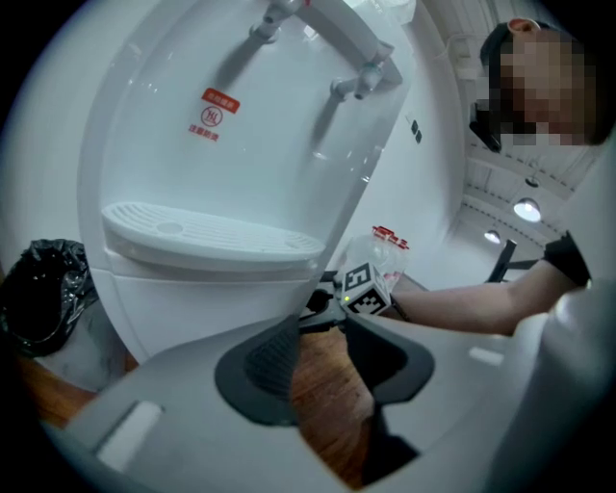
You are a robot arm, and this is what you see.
What is the depth value of the surface at (411,224)? Answer in a sentence.
Along the camera's viewing axis, the surface at (411,224) is 1.441 metres out.
What's the distance to the drip tray at (208,237) from the camera position? Answer in a sentence.
Looking through the camera, the drip tray at (208,237) is about 0.096 metres away.
How far is the surface at (361,296) from me, looking through this camera? Answer in a sentence.
From where the picture was taken, the surface at (361,296) is about 0.208 metres away.
Could you work out the distance between the drip tray at (208,237) and the surface at (365,224)? Answer in a sentence.
A string stretched from the drip tray at (208,237) to the surface at (365,224) would measure 0.980 metres.
